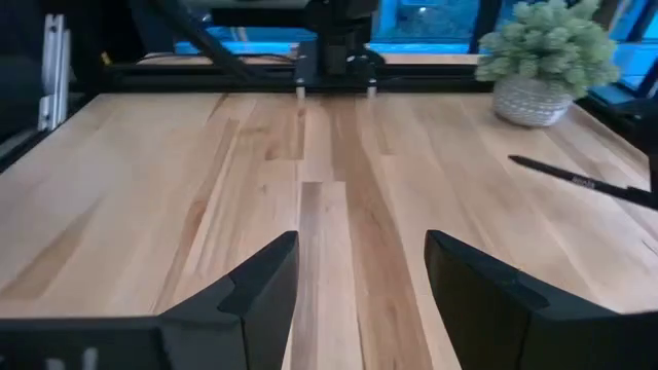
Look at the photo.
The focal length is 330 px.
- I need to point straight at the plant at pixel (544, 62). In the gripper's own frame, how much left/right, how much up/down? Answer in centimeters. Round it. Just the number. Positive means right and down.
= +22, -5
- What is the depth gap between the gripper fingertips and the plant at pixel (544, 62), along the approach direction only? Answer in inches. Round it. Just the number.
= 12
